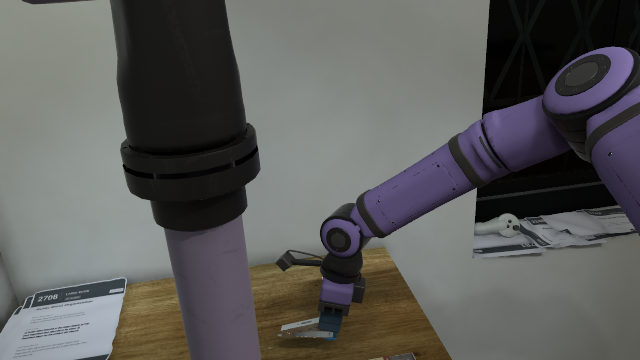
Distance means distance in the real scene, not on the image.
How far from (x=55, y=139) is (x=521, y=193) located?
4.194 ft

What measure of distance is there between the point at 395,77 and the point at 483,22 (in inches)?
9.19

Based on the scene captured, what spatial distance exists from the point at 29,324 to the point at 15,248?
181 millimetres

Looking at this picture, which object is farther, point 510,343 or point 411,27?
point 510,343

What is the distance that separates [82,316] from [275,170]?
533 mm

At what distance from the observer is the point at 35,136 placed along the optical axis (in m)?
1.056

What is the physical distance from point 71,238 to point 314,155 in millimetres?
595

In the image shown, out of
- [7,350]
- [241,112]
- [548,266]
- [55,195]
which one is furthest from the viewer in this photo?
[548,266]

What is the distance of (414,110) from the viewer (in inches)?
46.66

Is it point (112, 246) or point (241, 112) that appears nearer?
point (241, 112)

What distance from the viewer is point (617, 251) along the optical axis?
4.800 ft

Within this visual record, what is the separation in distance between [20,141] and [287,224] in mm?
613

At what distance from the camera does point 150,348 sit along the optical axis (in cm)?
99.9

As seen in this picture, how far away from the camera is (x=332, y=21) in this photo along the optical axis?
1075mm

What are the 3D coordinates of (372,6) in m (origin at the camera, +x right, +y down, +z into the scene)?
(0.113, -0.375, 1.078)

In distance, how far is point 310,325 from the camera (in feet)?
2.983

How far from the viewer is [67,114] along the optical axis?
41.36 inches

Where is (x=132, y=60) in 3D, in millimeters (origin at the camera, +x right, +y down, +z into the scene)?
(-61, -39, 163)

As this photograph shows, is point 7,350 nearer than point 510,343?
Yes

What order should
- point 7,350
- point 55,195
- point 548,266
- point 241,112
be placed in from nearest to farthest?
point 241,112 → point 7,350 → point 55,195 → point 548,266

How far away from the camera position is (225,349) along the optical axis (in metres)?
0.214

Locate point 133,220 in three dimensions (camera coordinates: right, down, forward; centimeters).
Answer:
(-43.5, 9.4, 116.4)

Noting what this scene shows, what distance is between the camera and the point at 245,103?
110.8 cm
